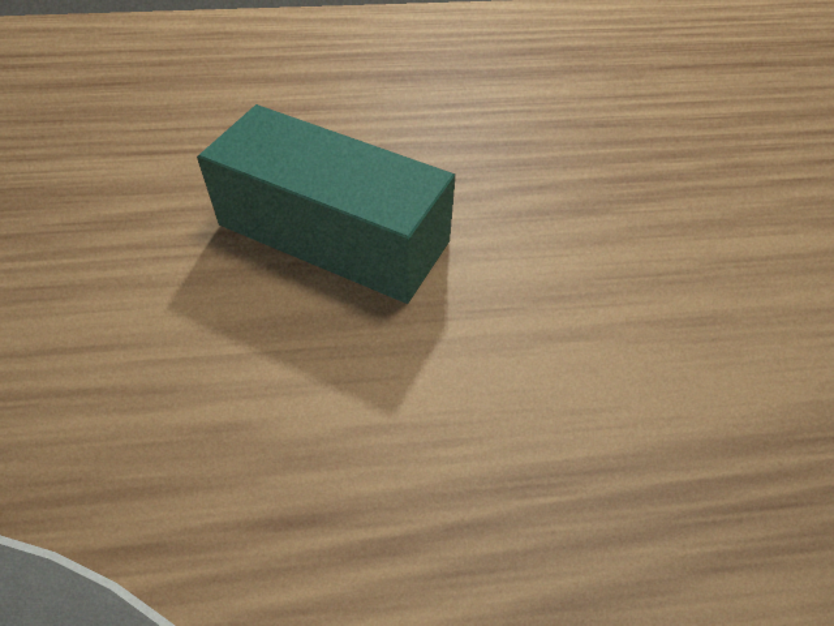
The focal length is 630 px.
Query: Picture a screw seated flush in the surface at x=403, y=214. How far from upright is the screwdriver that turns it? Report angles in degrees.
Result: 0°
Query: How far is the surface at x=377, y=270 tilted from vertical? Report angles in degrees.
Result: 0°
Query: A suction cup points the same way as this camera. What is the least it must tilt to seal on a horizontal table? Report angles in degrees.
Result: 37°
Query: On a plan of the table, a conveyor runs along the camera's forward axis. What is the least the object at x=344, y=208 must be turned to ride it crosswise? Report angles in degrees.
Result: 27°
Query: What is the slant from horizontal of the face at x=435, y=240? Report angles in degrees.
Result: 90°
